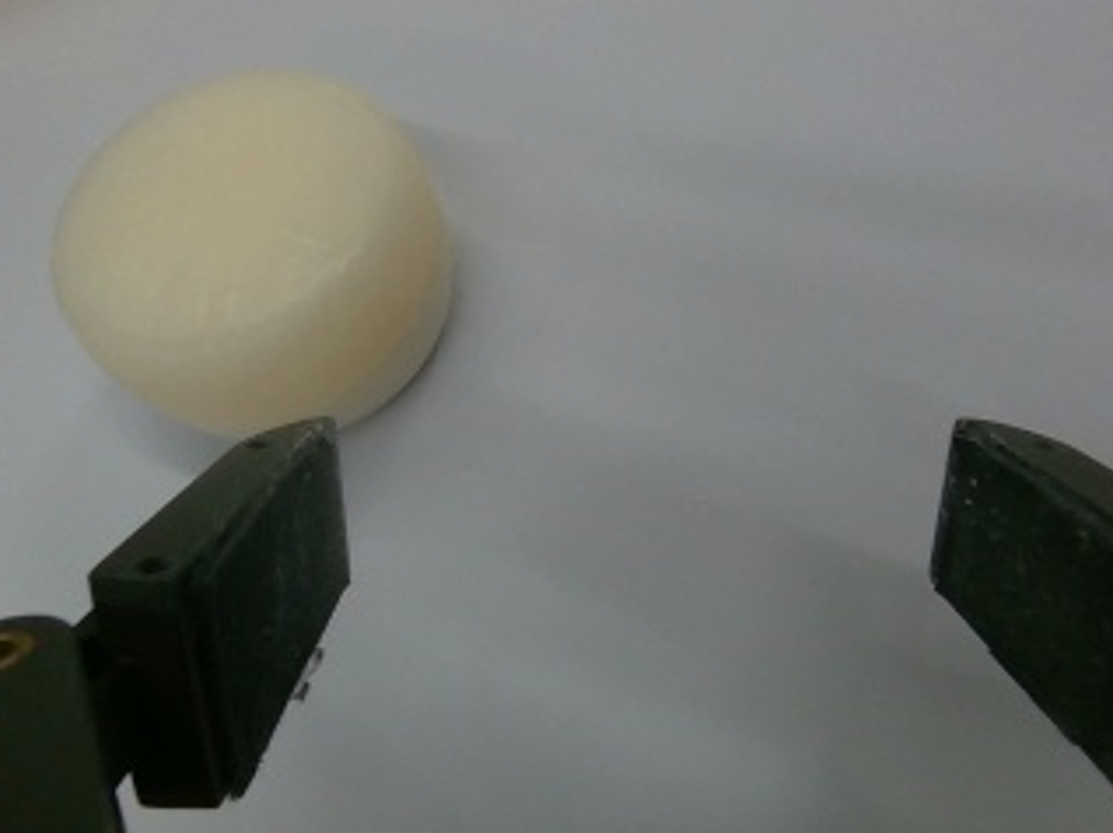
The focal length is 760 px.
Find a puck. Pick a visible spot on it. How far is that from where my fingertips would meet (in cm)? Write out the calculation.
Where the fingertips would meet: at (639, 478), depth ≈ 11.2 cm
Puck: at (257, 250), depth ≈ 11.9 cm
Forward = object depth - fingertip depth = 11.9 - 11.2 = 0.7 cm
Right of the fingertips ≈ -5.9 cm
Down from the fingertips ≈ -3.5 cm
Distance = sqrt(forward^2 + right^2 + down^2) = sqrt(0.7^2 + (-5.9)^2 + (-3.5)^2) = 6.9 cm
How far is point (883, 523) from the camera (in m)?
0.12
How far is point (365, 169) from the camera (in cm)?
12.5
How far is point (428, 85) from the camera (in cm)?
17.5
